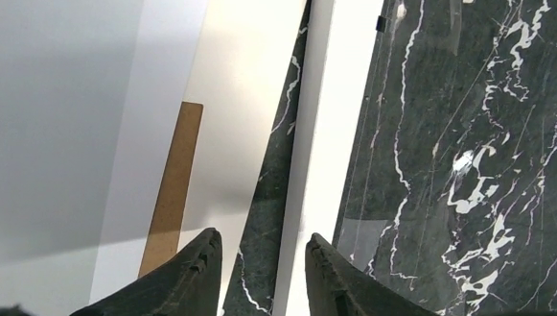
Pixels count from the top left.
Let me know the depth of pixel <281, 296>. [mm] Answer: 188
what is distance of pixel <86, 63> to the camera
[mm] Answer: 111
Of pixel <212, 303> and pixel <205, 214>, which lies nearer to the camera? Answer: pixel <212, 303>
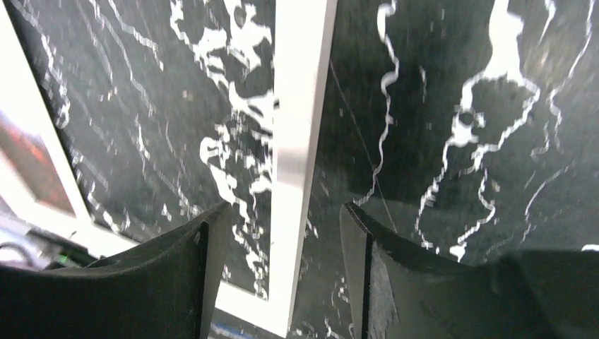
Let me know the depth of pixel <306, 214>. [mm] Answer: 186
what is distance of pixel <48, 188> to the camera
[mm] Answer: 316
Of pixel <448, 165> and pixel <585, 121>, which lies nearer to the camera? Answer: pixel <585, 121>
